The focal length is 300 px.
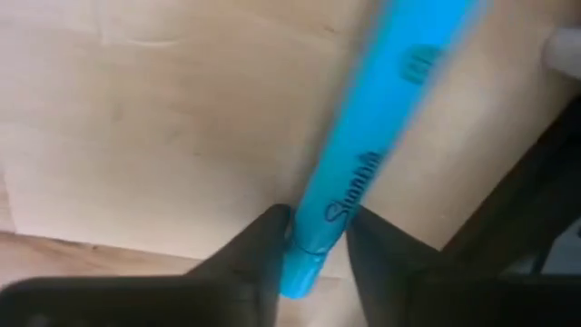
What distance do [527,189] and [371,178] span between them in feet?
0.204

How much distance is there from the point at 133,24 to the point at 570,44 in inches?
4.55

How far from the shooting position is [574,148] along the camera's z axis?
0.093 meters

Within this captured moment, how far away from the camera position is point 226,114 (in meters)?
0.087

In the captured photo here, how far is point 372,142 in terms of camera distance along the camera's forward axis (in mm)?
79

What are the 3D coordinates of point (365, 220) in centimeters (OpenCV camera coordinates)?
(2.3, 1.7, 8.9)

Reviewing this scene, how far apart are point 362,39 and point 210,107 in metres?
0.046

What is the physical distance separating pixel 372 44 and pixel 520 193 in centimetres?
8.0

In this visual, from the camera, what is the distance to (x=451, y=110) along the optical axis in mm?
92

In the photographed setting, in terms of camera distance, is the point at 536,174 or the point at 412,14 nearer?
the point at 412,14

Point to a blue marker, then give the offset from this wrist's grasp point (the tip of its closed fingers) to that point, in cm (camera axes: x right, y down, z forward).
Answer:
(363,163), offset (1.1, -1.9, -2.7)

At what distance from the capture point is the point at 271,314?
0.256 ft

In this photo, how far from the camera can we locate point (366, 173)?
0.277 feet

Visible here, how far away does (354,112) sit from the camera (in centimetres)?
7.8

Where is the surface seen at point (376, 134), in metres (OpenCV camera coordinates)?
(0.024, -0.008, 0.078)

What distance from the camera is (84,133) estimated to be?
87 millimetres

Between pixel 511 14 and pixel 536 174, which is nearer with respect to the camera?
pixel 511 14
